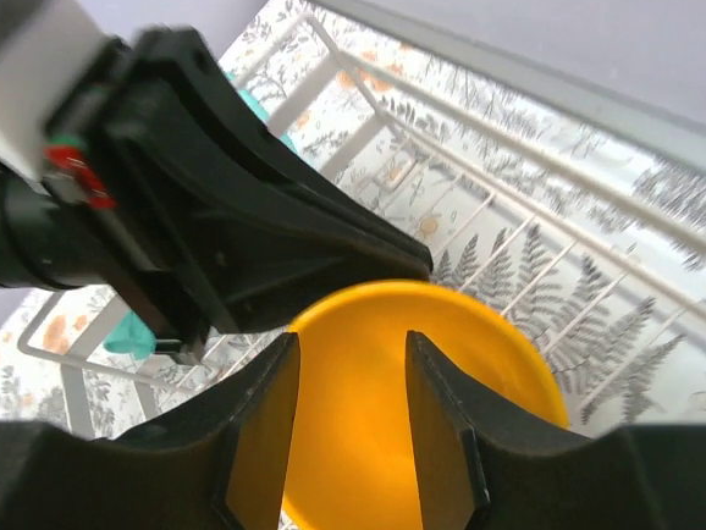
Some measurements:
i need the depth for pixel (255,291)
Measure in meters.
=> 0.177
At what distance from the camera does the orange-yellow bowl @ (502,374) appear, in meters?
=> 0.177
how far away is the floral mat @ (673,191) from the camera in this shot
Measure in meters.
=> 0.250
